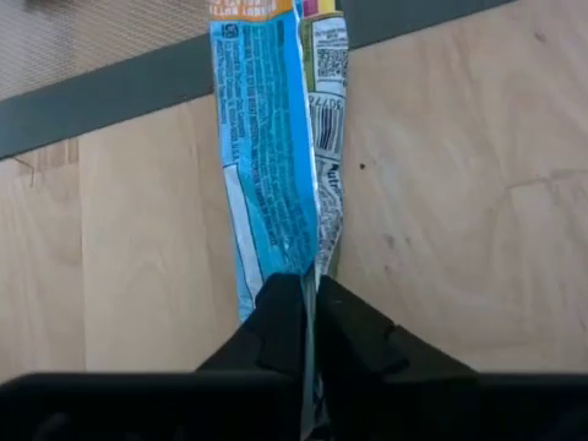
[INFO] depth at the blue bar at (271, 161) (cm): 10.7
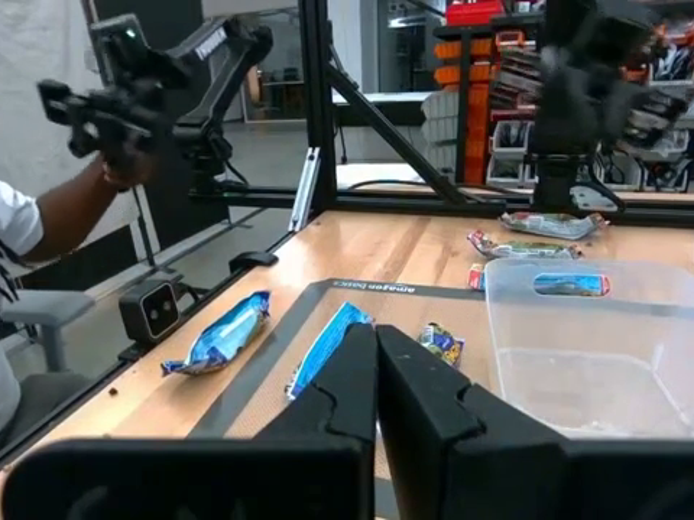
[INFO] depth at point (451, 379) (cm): 7.5
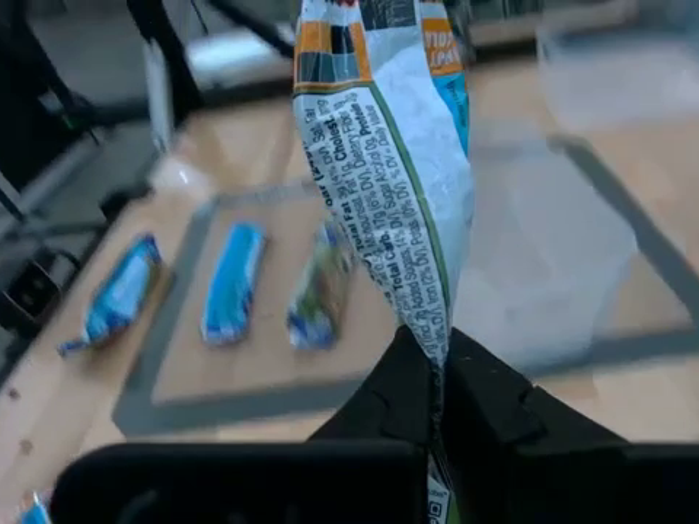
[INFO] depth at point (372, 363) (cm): 31.6
